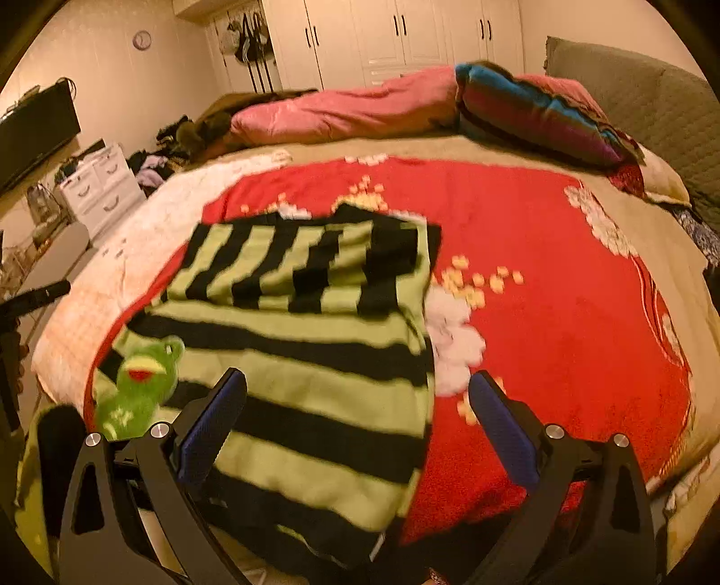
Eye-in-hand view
Is the spot at column 352, row 444 less than 50 centimetres out from the lens? Write 1 for yes and 0 for no. Answer: 1
What is the depth value of the spot at column 416, row 170? (in cm) Answer: 52.9 centimetres.
Depth estimate for the spot at column 360, row 119, please. (in cm) Answer: 75.2 centimetres.
The spot at column 271, row 432 or the spot at column 555, row 184: which one is farther away from the camera? Answer: The spot at column 555, row 184.
distance the spot at column 352, row 444 and the spot at column 255, row 81
(in cm) Answer: 372.4 centimetres.
